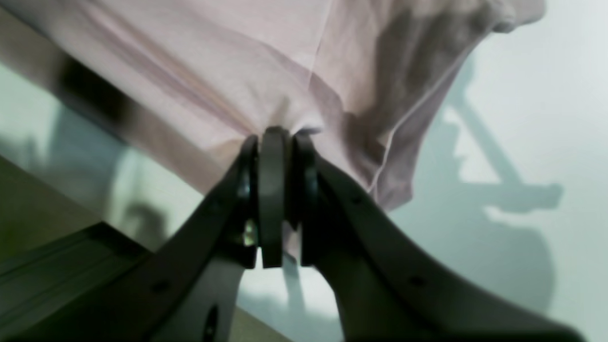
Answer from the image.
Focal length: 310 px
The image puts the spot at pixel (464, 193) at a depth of 19.3 centimeters.
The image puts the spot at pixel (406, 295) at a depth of 5.5 centimeters.
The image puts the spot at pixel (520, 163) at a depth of 18.5 centimeters.
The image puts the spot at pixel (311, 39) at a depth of 16.6 centimeters.
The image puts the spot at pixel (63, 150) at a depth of 23.2 centimeters.
